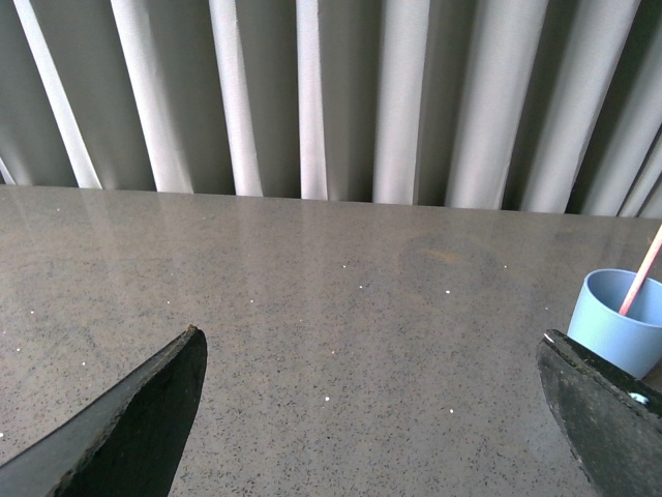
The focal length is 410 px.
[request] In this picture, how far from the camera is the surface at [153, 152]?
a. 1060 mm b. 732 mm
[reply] b
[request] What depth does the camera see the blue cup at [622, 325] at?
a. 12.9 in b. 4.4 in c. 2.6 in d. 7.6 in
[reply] a
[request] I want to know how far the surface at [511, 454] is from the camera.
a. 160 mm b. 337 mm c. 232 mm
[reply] b
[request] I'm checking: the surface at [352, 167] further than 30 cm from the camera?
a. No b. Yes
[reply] b
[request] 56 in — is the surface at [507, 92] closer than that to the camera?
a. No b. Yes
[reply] b
